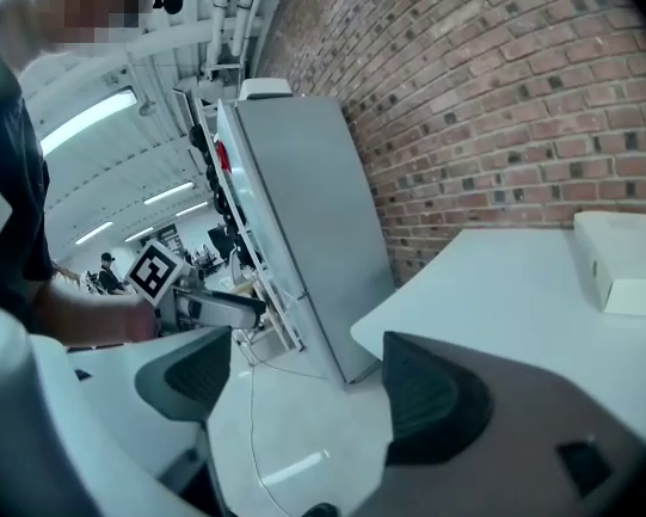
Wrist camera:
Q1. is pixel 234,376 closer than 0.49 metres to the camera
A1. no

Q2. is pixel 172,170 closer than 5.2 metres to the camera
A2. yes

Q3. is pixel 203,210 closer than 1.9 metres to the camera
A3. no

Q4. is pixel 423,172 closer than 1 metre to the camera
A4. yes

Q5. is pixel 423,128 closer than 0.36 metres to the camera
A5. no

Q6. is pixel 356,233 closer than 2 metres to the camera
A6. yes

